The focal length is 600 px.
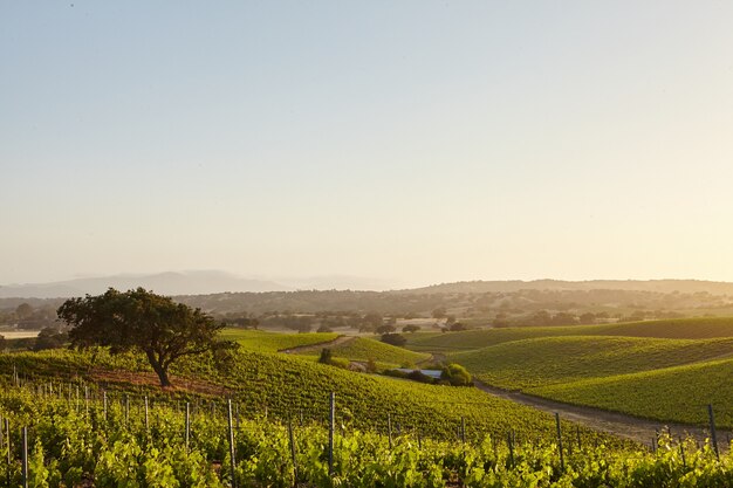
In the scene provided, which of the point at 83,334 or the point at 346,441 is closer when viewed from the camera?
the point at 346,441

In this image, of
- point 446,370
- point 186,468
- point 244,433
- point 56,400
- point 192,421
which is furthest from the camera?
point 446,370

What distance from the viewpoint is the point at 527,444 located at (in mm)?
22188

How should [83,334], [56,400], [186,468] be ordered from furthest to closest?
[83,334]
[56,400]
[186,468]

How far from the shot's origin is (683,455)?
637 inches

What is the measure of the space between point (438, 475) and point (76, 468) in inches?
405

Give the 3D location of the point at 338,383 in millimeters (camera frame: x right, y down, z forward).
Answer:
(-2655, 13444, 57750)

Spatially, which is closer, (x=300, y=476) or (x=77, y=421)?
(x=300, y=476)

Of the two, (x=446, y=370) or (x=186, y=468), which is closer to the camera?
(x=186, y=468)

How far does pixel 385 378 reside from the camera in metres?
70.2

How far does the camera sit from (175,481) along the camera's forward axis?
14.2m

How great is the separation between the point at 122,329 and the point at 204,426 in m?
25.5

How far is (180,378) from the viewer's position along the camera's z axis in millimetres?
52406

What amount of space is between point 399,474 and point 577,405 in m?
51.3

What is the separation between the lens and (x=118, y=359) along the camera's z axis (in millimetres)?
54438

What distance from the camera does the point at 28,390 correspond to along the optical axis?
133 feet

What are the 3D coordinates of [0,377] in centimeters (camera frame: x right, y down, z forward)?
(-2766, 1009, 4525)

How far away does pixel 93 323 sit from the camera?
45781 millimetres

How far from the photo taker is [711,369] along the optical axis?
6288 cm

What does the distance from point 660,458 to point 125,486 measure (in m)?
13.9

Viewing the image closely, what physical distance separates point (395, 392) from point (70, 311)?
96.5ft

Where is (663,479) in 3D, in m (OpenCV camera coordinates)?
(7.85, 6.22, 15.82)

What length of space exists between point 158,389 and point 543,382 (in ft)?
165
